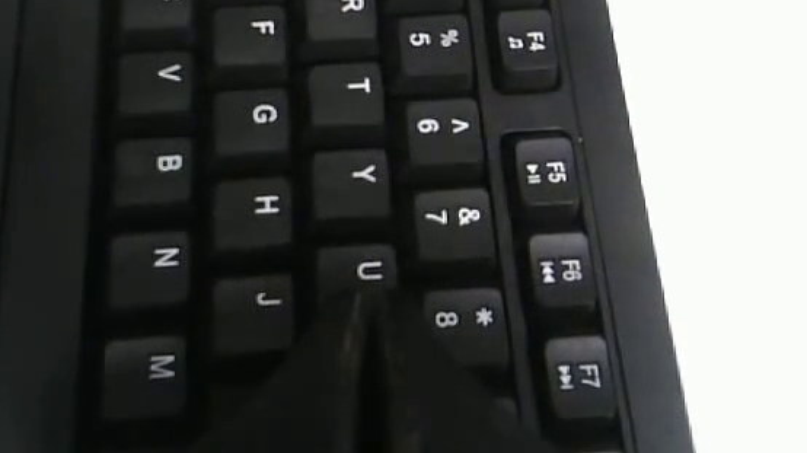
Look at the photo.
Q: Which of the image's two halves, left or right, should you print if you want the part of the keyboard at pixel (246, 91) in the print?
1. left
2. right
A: 1. left
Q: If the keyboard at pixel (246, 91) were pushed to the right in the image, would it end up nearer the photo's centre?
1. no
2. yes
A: 2. yes
